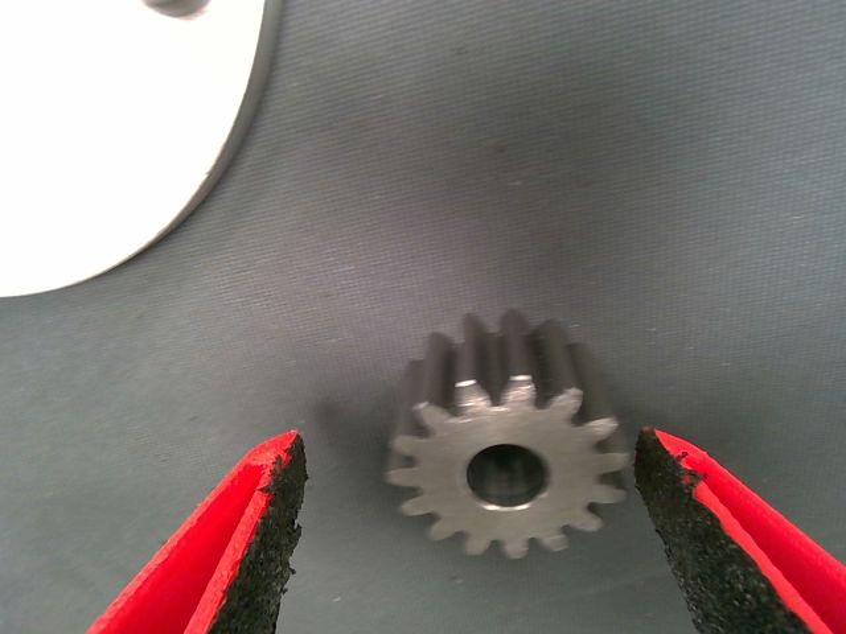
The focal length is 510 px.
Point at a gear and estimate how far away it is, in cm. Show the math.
Position in the image: (524, 481)
Endpoints: (444, 335), (550, 548)
Span in pixels = sqrt((550 - 444)**2 + (548 - 335)**2) = 238 px
True span ~ 4.5 cm
Depth = focal length * true span / span in pixels = 510 * 4.5 / 238 = 9.6 cm
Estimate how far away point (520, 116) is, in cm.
8.7
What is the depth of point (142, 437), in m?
0.124
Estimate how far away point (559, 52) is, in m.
0.082
